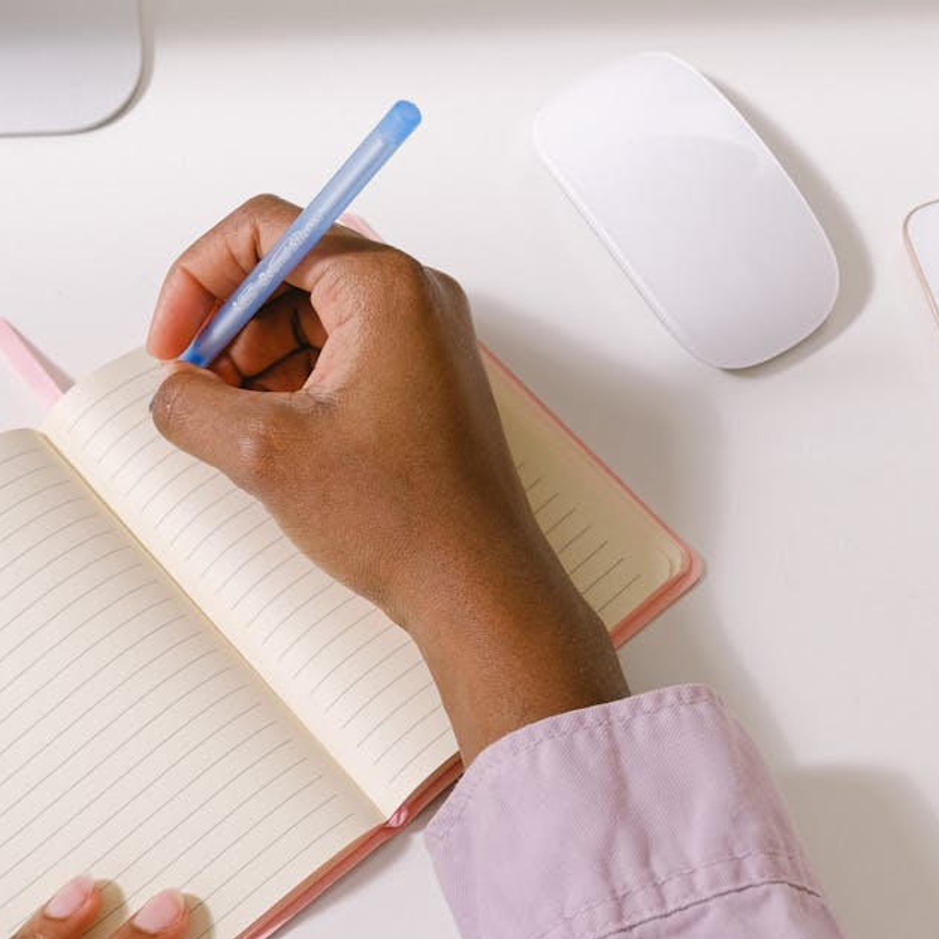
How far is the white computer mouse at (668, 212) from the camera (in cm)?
65.7
